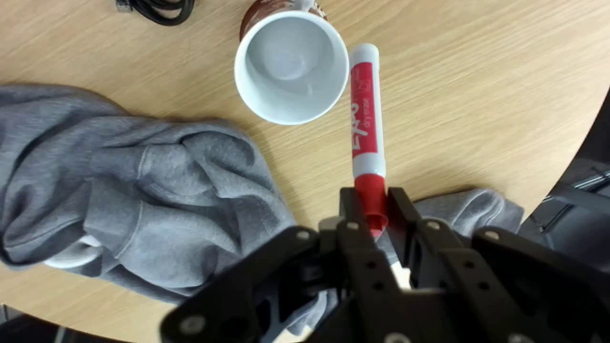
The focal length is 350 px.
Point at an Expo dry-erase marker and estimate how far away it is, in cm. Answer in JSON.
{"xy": [367, 143], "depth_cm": 17.1}
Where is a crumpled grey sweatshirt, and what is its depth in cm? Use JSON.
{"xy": [180, 215], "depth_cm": 36.9}
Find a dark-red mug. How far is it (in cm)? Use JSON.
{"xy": [296, 95], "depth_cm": 34.3}
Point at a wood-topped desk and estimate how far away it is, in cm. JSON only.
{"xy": [500, 95], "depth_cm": 41.9}
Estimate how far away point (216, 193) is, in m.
0.38
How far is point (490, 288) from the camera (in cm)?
8.8
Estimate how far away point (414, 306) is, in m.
0.09
